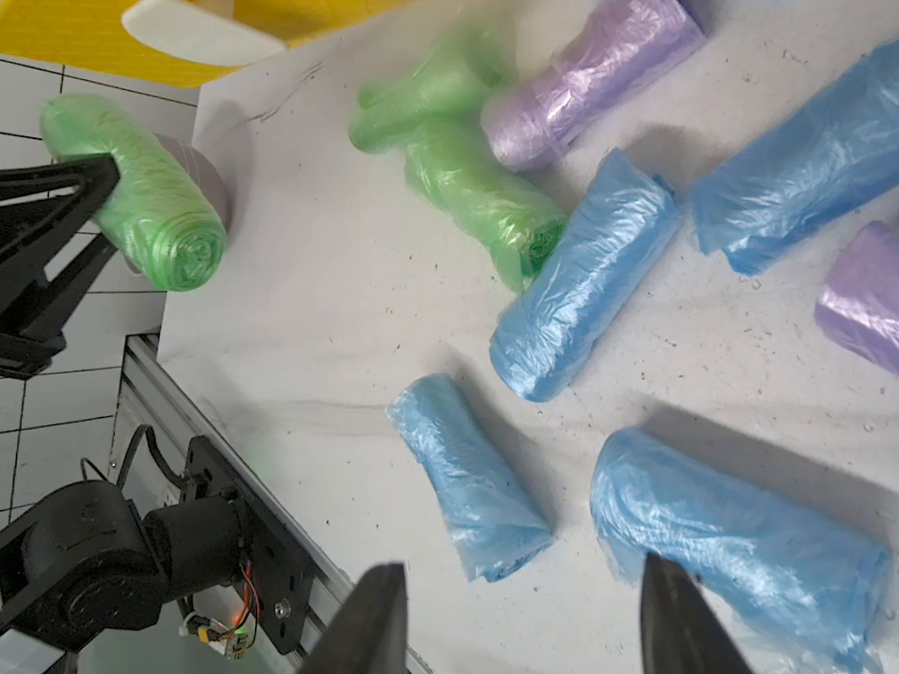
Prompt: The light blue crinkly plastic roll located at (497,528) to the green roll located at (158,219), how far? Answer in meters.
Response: 0.20 m

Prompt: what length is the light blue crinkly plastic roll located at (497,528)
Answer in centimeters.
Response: 10 cm

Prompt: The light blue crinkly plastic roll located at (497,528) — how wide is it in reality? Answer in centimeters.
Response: 4 cm

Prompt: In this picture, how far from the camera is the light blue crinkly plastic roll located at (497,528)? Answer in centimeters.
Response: 27 cm

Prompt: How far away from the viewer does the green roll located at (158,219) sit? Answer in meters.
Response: 0.27 m

